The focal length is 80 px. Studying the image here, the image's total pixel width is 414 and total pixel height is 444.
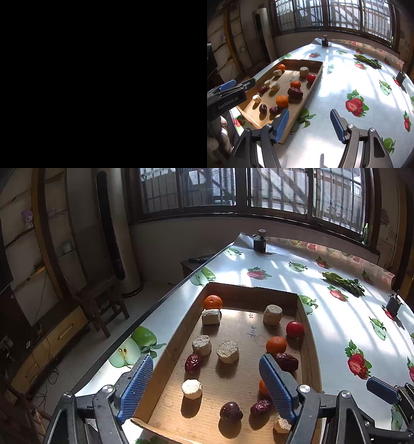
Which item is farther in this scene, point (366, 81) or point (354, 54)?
point (354, 54)

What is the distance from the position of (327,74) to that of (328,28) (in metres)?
1.28

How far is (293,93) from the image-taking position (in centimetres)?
20.6

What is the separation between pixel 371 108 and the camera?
0.554ft

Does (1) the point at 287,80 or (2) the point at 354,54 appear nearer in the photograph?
(1) the point at 287,80

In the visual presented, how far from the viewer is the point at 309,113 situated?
0.18 meters

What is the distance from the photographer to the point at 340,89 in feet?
0.76

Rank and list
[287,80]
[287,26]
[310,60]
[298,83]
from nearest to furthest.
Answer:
1. [298,83]
2. [287,80]
3. [310,60]
4. [287,26]

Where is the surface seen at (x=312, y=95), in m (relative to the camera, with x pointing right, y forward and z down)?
(0.009, 0.226, 0.017)

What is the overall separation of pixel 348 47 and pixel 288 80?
1.845ft

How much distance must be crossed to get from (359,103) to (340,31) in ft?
4.02

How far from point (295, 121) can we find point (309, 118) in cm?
3.2

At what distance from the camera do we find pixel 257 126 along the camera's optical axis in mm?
138

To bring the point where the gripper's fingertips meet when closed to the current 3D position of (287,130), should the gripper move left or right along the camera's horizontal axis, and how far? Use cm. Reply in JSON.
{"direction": "left", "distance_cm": 4.2}

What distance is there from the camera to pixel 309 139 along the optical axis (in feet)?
0.46

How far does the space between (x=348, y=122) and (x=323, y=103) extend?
0.08 meters

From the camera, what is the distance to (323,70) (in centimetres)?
30.9

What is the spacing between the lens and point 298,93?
0.21 meters

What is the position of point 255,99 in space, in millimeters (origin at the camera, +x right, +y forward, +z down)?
(-164, 204, 32)

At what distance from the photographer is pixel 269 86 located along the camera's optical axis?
0.850 ft

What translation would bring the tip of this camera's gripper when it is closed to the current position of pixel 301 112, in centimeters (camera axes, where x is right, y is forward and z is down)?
(-1.9, 6.0, 2.1)

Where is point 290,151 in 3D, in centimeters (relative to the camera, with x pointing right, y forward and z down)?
(-3.9, 12.3, 12.7)

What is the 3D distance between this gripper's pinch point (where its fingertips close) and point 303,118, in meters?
0.06

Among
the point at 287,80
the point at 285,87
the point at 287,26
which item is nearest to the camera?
the point at 285,87

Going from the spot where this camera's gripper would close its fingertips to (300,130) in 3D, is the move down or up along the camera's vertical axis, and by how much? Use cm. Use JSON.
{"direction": "down", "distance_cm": 5.3}

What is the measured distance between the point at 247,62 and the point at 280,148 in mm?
1982

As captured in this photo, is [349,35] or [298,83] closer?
[298,83]
